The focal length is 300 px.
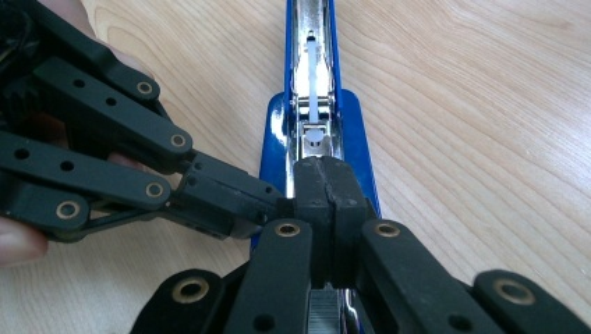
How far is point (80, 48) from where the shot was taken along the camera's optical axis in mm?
93

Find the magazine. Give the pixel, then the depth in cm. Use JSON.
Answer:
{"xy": [314, 42], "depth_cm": 14.7}

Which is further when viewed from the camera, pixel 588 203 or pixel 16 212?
pixel 588 203

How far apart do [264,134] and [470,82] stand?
0.396 feet

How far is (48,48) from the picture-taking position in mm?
92

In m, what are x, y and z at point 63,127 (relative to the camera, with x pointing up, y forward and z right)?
(0.014, 0.110, -0.085)

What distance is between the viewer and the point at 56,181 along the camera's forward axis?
0.080 metres

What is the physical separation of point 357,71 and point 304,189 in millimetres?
122

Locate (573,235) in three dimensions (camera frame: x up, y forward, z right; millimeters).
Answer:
(-30, 130, 120)

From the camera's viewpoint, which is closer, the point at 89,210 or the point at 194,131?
the point at 89,210

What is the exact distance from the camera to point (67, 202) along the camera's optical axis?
80mm

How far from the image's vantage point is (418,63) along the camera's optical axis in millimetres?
181

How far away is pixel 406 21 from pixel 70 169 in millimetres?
201

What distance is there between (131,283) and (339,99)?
12.2 centimetres

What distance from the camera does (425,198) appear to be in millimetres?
142

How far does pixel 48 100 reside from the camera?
95 mm

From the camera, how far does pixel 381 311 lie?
0.204 feet

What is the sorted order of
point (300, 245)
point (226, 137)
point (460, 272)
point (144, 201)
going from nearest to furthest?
1. point (300, 245)
2. point (144, 201)
3. point (460, 272)
4. point (226, 137)
